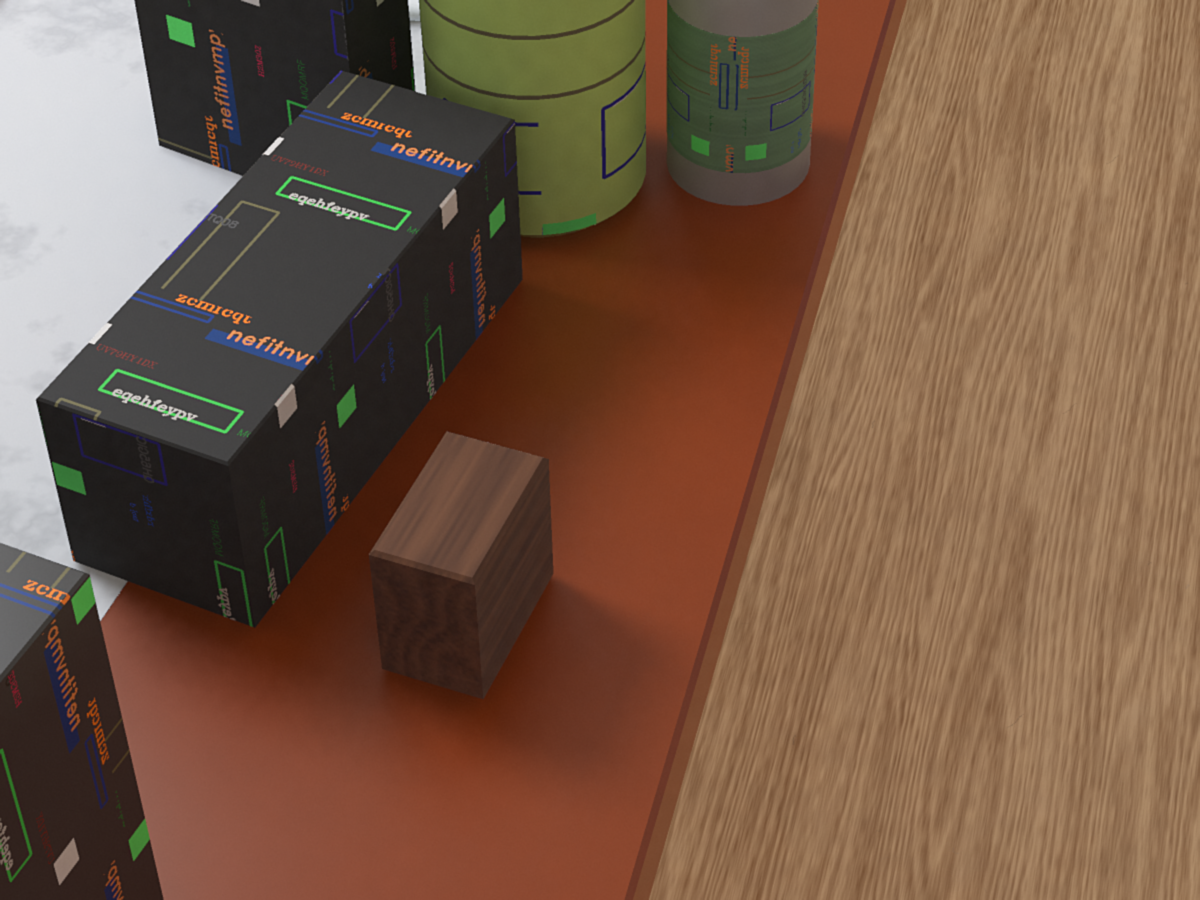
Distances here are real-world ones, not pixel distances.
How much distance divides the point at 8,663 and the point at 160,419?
0.180 meters

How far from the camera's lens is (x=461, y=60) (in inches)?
34.22

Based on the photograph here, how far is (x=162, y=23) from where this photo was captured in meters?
0.917

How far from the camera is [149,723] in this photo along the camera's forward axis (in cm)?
76.1

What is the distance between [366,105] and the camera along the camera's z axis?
0.860 meters

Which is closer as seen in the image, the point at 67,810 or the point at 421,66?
the point at 67,810

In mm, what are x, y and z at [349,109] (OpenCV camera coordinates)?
(-84, -115, 858)

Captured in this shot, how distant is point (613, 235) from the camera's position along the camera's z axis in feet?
3.023

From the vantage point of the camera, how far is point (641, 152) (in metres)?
0.921

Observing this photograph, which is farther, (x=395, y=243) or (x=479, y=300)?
(x=479, y=300)

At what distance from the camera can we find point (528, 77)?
86.5 centimetres

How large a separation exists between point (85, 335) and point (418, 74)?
186 millimetres

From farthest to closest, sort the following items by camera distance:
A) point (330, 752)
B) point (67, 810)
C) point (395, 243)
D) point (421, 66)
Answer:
1. point (421, 66)
2. point (395, 243)
3. point (330, 752)
4. point (67, 810)

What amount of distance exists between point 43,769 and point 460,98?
34.8cm

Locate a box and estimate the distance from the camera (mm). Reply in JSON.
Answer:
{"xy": [285, 346], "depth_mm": 773}

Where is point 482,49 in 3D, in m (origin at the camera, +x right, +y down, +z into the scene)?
(-0.040, -0.135, 0.861)

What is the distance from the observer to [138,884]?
674 mm

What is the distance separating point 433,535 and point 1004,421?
1.328 meters
